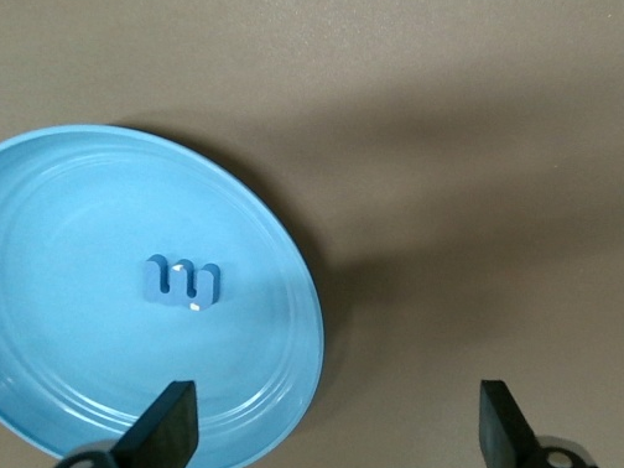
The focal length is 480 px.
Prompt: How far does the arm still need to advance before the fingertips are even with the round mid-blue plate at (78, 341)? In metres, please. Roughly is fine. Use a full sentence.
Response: The approach-axis offset between the TCP and the round mid-blue plate at (78, 341) is 0.09m.

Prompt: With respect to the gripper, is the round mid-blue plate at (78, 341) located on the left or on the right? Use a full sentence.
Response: In this image, the round mid-blue plate at (78, 341) sits on the gripper's left.

